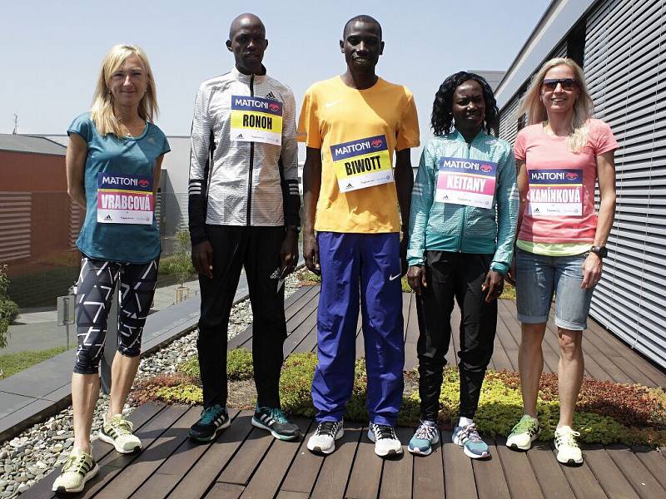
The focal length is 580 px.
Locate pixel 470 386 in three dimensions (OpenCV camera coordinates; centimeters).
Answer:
(68, 67, 286)

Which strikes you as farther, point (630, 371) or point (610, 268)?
point (610, 268)

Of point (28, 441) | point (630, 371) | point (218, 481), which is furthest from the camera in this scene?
point (630, 371)

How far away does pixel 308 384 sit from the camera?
3.66 metres

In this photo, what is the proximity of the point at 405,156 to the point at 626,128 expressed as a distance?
388 cm

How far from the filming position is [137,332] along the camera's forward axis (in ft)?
9.14

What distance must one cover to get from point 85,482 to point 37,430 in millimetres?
913

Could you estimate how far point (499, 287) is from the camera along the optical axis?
2691 mm

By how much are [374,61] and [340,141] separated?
396mm

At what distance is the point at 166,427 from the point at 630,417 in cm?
257

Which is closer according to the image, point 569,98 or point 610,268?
point 569,98

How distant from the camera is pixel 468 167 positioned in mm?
2725

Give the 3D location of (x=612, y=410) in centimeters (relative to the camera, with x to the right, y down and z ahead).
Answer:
(161, 93, 337)

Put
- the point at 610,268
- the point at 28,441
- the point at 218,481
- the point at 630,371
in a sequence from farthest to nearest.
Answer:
the point at 610,268
the point at 630,371
the point at 28,441
the point at 218,481

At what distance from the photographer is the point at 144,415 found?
10.6 feet

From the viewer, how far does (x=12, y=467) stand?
273cm

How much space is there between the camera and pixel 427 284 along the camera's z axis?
279 centimetres

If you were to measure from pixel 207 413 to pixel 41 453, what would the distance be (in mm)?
845

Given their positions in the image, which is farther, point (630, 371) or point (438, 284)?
point (630, 371)

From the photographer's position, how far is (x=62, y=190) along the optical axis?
83.3ft

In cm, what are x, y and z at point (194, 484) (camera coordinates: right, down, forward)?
(-59, 100, 247)

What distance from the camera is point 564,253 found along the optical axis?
2750mm

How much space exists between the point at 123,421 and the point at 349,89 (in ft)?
6.35
